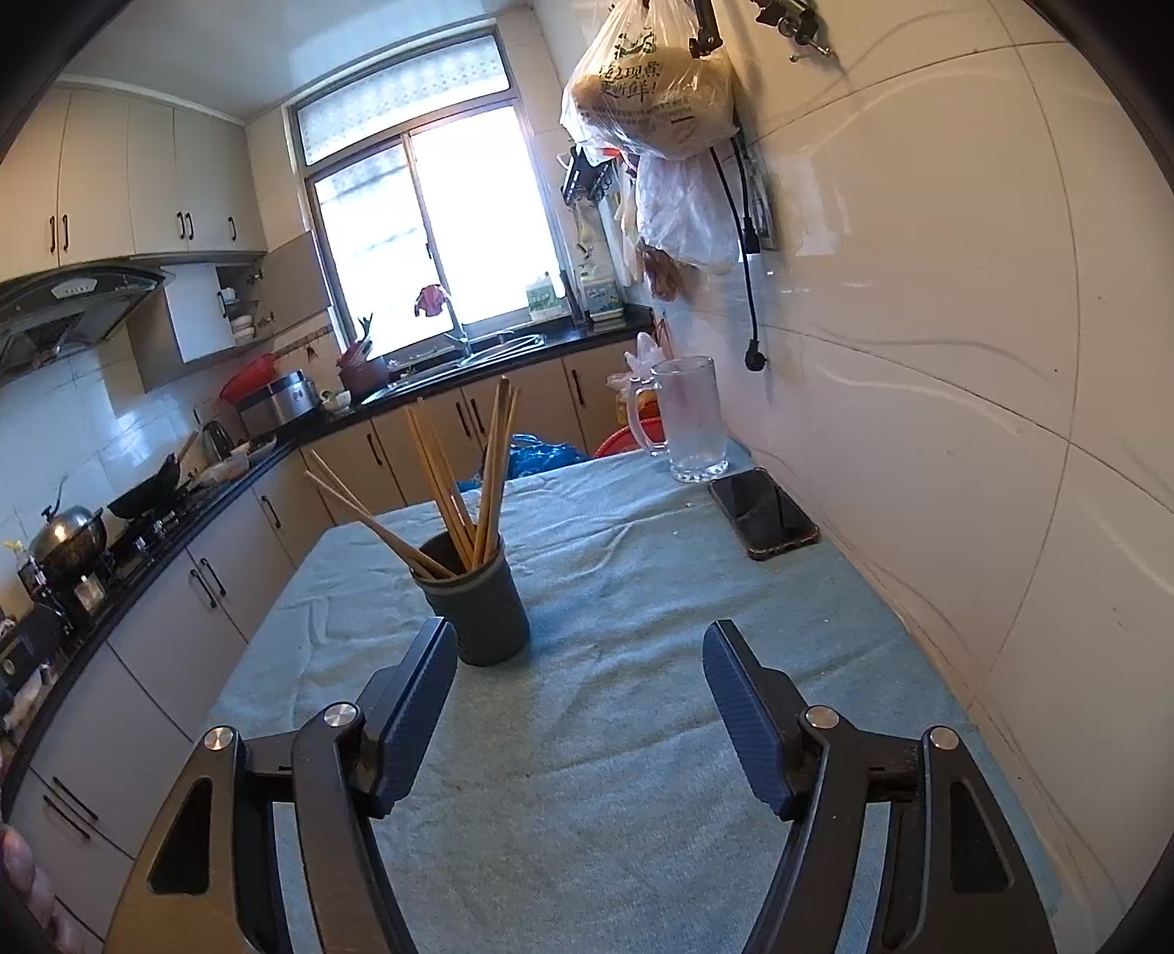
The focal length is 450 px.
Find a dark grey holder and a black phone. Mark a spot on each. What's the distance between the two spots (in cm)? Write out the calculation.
Dark grey holder: pixel (483, 607), depth: about 34.4 cm
Black phone: pixel (768, 521), depth: about 44.3 cm
Offset in the image plane: about 28.1 cm
Depth offset = 44.3 - 34.4 = 9.9 cm
Total distance = sqrt(offset in the image plane^2 + depth offset^2) = sqrt(28.1^2 + 9.9^2) = 29.8 cm
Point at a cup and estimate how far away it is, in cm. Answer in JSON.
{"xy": [682, 382], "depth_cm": 51.8}
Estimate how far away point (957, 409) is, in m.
0.301
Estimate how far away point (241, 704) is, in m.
0.360
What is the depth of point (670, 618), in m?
0.373
